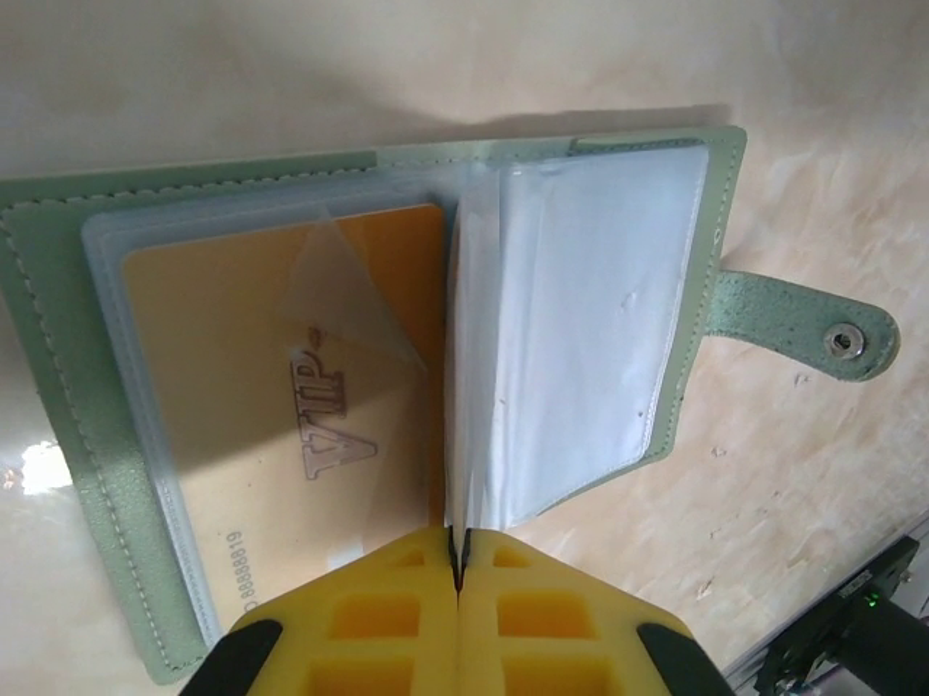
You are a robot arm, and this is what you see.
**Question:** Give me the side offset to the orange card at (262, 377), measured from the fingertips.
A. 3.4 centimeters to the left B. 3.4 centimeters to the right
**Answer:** A

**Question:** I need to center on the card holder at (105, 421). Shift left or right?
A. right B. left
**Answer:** B

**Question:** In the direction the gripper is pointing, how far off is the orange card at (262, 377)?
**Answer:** 1.8 centimeters

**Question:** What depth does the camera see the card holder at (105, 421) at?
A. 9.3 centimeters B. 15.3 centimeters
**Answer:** A

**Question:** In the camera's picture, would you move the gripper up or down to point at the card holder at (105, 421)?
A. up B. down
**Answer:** A

